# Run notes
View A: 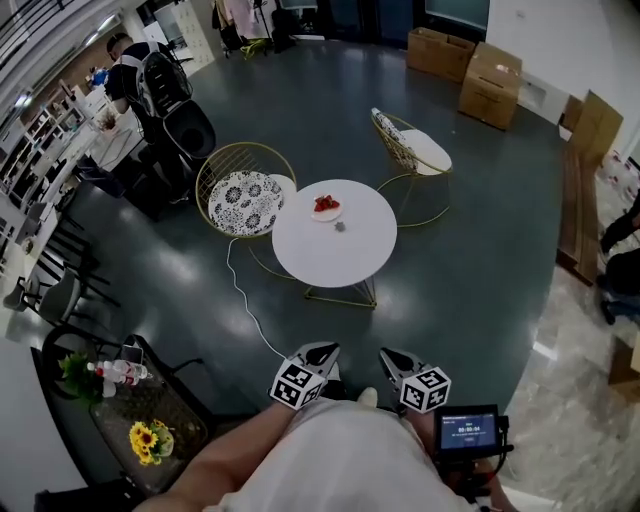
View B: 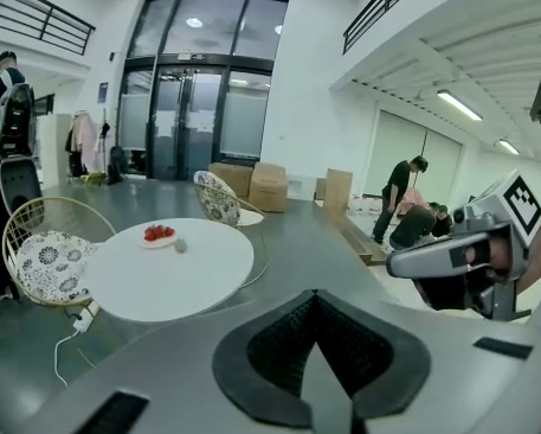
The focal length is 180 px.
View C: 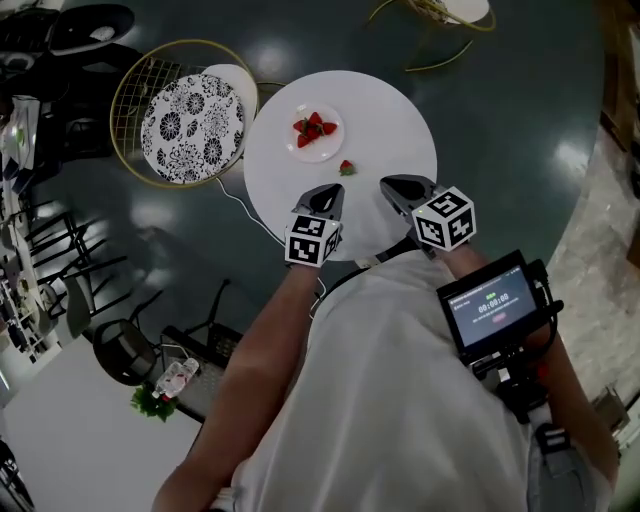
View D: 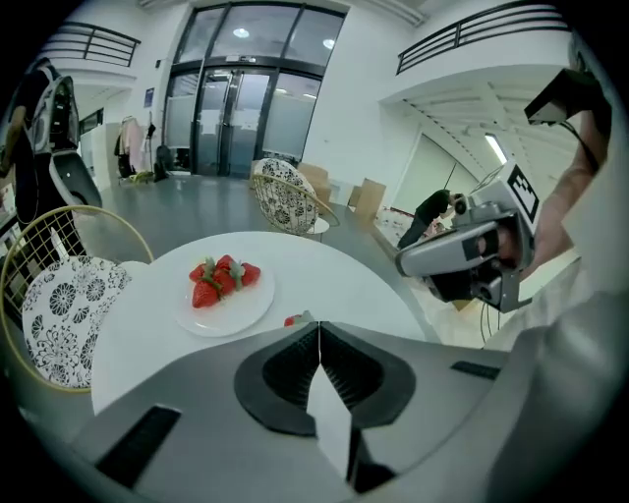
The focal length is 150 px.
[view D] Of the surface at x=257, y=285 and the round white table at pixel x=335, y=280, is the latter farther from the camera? yes
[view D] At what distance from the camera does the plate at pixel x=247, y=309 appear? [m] 0.2m
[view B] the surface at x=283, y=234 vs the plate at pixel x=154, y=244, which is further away the surface at x=283, y=234
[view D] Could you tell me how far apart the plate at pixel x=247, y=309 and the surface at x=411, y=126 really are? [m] 4.3m
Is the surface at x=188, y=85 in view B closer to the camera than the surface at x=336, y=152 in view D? no
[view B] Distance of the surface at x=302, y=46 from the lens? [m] 2.6m
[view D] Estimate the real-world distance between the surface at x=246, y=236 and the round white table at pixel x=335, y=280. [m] 0.2m
